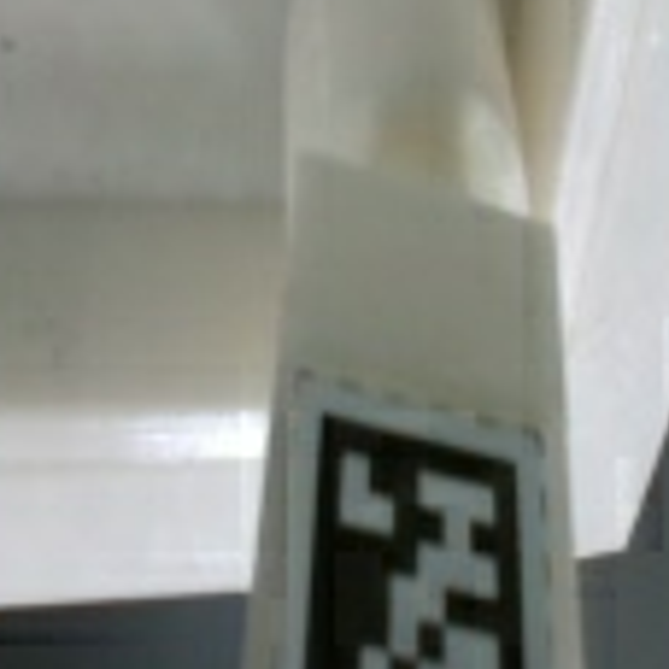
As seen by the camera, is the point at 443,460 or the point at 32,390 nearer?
the point at 443,460

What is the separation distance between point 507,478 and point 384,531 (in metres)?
0.013

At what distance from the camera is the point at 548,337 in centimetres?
9.9

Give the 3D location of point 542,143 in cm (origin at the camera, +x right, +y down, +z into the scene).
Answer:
(2.8, -1.4, 12.4)

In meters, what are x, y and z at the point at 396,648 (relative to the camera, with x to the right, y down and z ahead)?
(0.006, 0.016, 0.082)

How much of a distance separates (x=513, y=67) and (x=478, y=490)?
0.059 metres

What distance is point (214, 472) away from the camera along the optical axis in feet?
0.466

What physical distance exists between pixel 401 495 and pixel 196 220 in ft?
0.231

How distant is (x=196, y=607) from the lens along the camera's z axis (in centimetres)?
21.0

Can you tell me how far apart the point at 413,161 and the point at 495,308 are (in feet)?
0.057

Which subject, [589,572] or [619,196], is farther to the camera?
[589,572]

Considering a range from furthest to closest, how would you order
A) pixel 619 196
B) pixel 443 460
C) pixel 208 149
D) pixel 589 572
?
pixel 589 572, pixel 208 149, pixel 619 196, pixel 443 460

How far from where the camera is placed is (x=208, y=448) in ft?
0.457

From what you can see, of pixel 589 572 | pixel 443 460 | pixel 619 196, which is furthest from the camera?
pixel 589 572

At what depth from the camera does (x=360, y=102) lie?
4.56 inches

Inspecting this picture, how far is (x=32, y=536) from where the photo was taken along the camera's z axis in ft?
0.475

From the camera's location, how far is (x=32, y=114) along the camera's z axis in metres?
0.143

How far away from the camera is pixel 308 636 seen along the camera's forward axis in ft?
0.269

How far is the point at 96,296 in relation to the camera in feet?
0.469

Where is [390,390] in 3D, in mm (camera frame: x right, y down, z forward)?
(6, 3, 94)

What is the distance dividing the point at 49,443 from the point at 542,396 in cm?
7.5
